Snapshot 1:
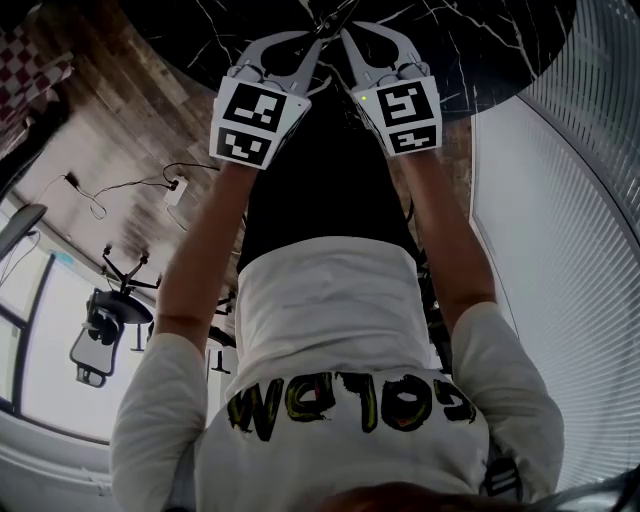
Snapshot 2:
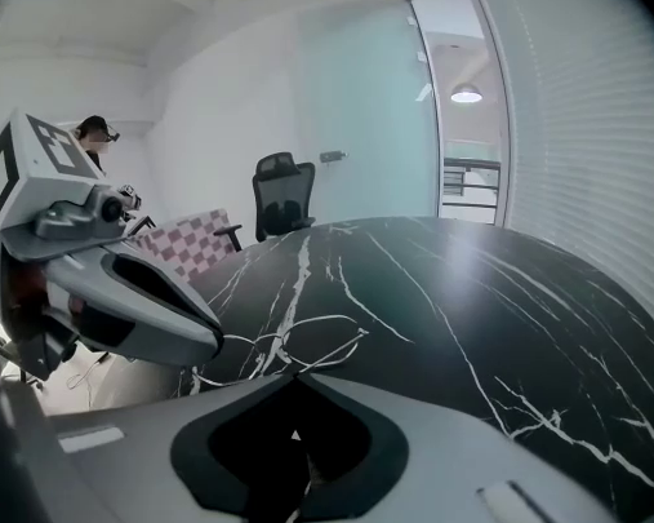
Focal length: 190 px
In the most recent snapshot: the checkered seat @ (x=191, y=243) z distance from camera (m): 1.06
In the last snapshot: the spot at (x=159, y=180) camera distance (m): 1.86
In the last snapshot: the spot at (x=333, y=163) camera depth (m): 1.51
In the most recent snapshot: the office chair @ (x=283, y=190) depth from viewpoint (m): 1.41
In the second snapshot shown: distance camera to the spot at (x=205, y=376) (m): 0.13
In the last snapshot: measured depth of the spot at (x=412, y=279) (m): 0.25
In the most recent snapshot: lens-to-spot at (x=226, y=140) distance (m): 1.57
